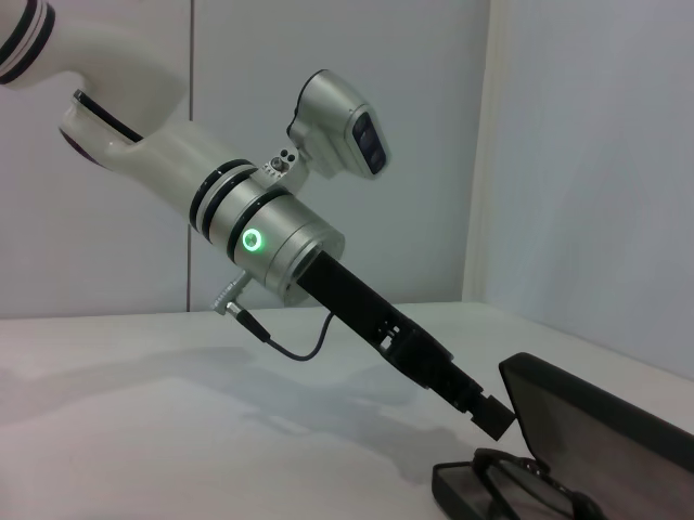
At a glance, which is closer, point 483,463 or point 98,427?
point 483,463

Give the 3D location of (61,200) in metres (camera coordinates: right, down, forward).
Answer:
(-0.285, -0.060, 0.643)

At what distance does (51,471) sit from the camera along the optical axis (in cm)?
36.3

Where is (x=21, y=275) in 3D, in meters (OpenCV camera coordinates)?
(-0.324, 0.012, 0.644)

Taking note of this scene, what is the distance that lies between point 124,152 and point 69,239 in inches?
13.22

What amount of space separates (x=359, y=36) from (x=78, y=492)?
550 millimetres

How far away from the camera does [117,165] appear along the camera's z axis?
0.365 meters

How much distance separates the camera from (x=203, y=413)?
45.6 centimetres

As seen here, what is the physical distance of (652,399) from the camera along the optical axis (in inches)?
21.50

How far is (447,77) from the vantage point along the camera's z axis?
2.570 ft

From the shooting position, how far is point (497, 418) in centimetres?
35.9

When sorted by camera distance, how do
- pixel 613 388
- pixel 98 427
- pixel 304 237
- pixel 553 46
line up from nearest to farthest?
pixel 304 237, pixel 98 427, pixel 613 388, pixel 553 46

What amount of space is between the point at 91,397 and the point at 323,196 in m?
0.369

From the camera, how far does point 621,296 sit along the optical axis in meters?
0.658

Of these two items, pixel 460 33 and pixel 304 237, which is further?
pixel 460 33

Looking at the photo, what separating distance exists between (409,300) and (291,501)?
51.7 centimetres

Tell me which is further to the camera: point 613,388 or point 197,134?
point 613,388

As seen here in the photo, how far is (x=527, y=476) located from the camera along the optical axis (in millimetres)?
332

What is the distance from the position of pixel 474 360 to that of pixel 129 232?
1.214ft

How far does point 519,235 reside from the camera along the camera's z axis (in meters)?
0.785

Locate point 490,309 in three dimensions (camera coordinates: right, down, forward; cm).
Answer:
(17.5, 5.9, 84.4)

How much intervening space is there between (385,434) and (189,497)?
14.3 cm

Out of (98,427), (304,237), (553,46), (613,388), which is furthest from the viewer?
(553,46)
